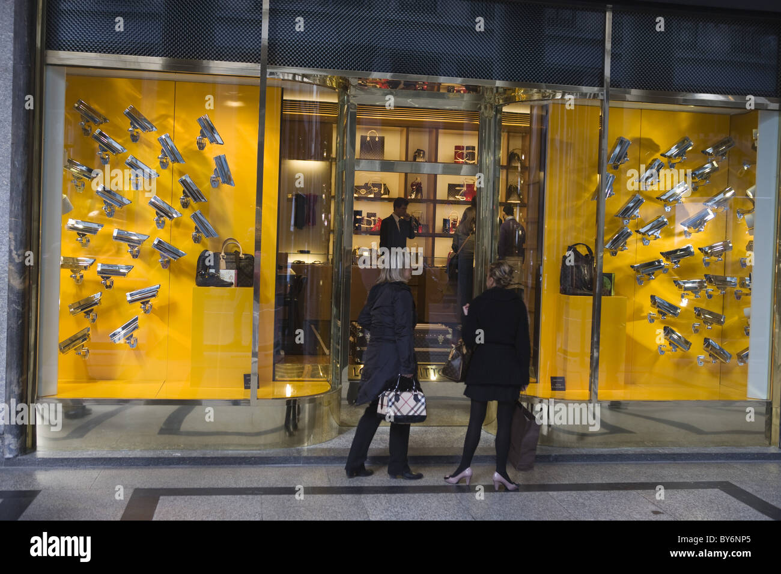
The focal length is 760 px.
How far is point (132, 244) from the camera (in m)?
5.63
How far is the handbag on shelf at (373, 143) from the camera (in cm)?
625.0
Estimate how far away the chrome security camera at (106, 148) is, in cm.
551.6
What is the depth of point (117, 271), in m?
5.60
